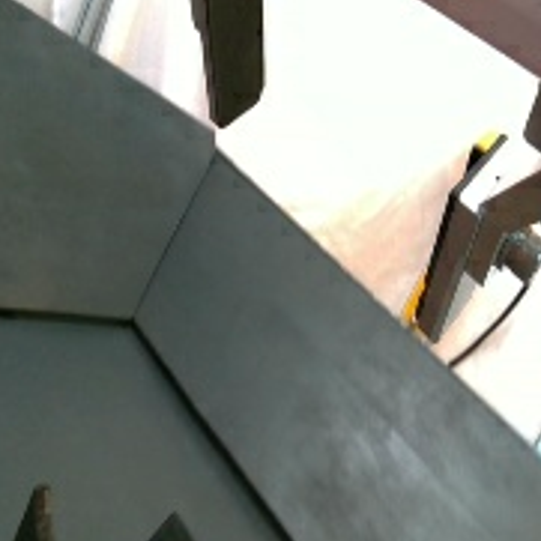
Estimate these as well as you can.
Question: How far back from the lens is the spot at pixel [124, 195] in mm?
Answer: The distance between the lens and the spot at pixel [124, 195] is 494 millimeters.

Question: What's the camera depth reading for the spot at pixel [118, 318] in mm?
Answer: From where the picture was taken, the spot at pixel [118, 318] is about 474 millimeters away.

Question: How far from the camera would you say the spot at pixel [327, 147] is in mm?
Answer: The camera sees the spot at pixel [327, 147] at a depth of 647 millimeters.

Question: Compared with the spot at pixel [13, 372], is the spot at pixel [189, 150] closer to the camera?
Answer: no

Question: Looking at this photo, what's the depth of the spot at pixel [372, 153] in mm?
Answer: Looking through the camera, the spot at pixel [372, 153] is about 613 millimeters away.

